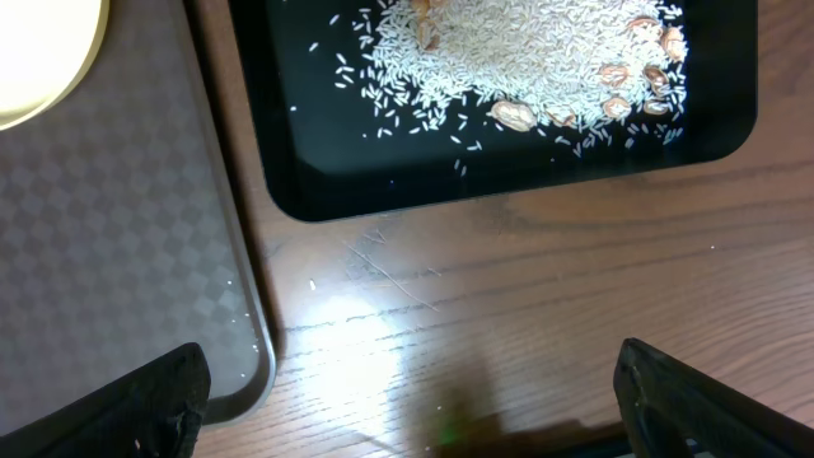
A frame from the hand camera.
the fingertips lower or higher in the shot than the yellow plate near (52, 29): lower
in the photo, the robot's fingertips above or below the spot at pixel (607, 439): above
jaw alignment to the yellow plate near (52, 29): 8.2 in to the left; 3.0 in up
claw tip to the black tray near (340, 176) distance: 7.3 in
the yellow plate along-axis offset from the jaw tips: 7.6 in
